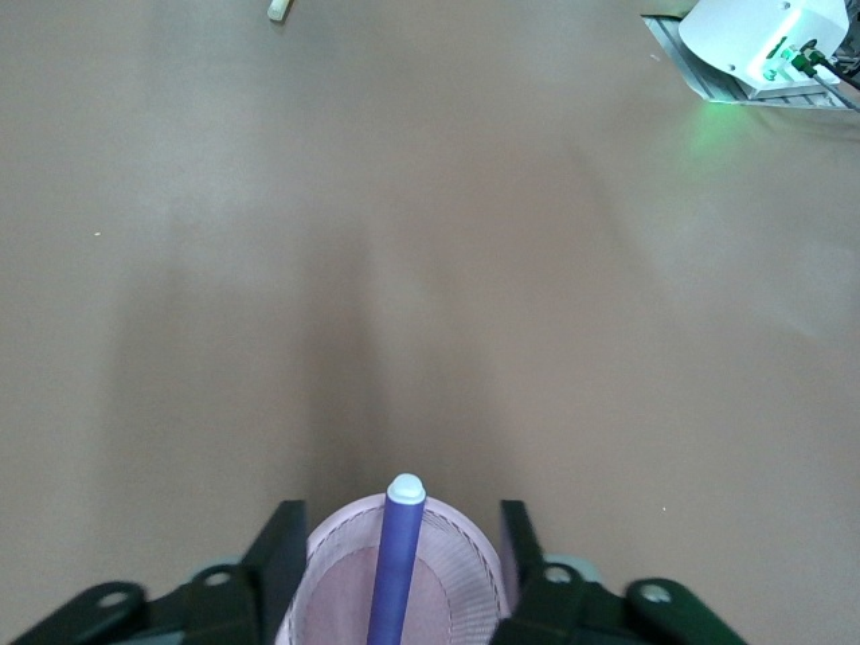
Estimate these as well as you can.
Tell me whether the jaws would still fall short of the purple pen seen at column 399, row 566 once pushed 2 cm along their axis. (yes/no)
Yes.
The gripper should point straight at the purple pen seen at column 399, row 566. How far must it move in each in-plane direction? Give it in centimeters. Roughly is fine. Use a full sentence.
In the plane perpendicular to the gripper's axis, the tool must move to align with the purple pen seen at column 399, row 566 by 0 cm left and 4 cm down.
